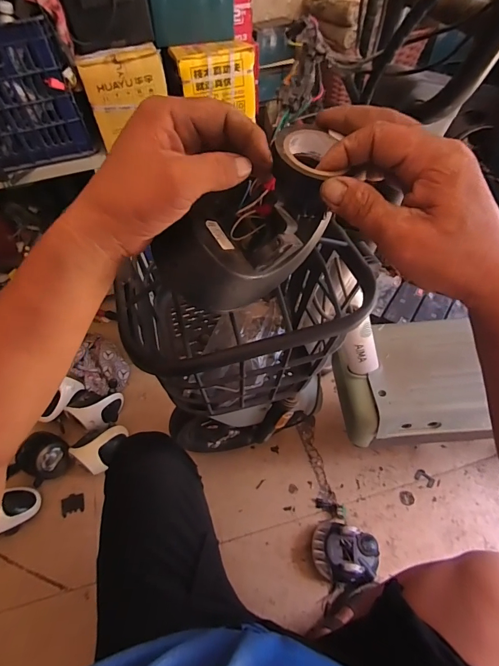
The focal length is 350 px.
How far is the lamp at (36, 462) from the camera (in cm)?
97.7
